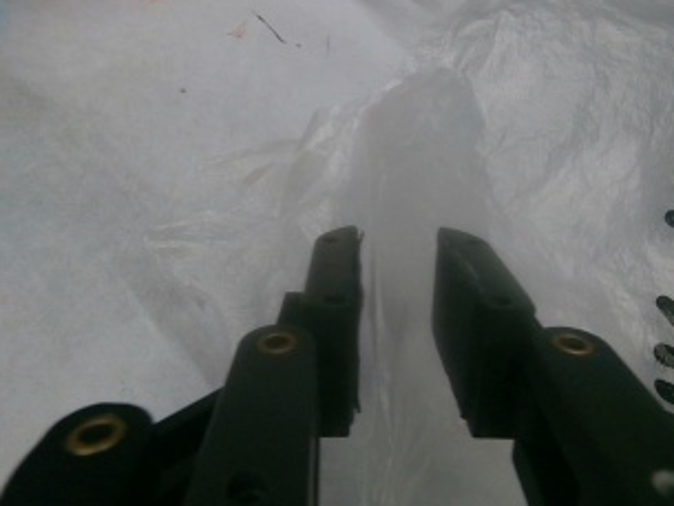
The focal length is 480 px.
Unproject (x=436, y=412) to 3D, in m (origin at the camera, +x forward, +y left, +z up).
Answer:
(0.100, -0.021, -0.034)

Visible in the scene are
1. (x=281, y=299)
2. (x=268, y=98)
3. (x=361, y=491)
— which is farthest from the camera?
(x=268, y=98)

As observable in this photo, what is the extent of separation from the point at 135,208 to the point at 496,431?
122 mm

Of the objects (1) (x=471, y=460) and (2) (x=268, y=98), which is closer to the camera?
(1) (x=471, y=460)

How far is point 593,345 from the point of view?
0.07 m

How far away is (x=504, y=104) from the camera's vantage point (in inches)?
6.55

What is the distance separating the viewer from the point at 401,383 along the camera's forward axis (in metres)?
0.10

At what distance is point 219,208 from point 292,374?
0.09 metres

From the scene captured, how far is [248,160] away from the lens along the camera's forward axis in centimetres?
16.0

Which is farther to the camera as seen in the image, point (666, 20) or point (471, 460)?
point (666, 20)

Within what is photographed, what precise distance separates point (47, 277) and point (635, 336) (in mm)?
157

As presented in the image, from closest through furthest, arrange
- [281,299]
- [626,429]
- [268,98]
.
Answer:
[626,429] → [281,299] → [268,98]

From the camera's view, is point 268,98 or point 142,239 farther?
point 268,98

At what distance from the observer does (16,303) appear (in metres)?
0.14

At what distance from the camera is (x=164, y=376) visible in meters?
0.12

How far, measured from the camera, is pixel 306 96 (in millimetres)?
175

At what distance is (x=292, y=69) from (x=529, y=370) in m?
0.15

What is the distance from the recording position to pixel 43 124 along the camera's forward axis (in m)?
0.17

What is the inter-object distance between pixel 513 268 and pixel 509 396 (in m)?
0.06

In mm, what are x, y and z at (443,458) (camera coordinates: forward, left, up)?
(96, -22, -42)

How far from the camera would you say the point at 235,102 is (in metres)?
0.17

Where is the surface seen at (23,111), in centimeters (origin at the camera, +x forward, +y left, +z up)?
(17.2, 10.9, 4.9)
